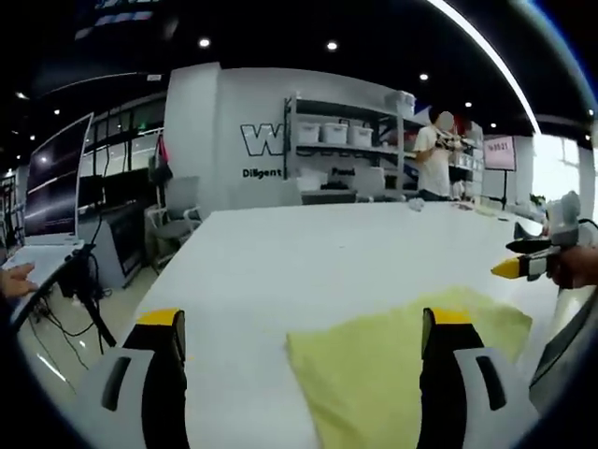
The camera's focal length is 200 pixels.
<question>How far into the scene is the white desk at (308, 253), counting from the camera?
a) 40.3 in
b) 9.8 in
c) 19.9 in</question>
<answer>c) 19.9 in</answer>
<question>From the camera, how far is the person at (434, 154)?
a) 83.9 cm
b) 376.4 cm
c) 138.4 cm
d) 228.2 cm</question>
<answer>c) 138.4 cm</answer>
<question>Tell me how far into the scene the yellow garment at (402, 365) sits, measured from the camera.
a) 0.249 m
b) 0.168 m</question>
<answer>b) 0.168 m</answer>
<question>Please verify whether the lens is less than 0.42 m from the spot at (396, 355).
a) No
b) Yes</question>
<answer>b) Yes</answer>
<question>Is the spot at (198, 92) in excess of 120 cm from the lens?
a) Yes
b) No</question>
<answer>a) Yes</answer>
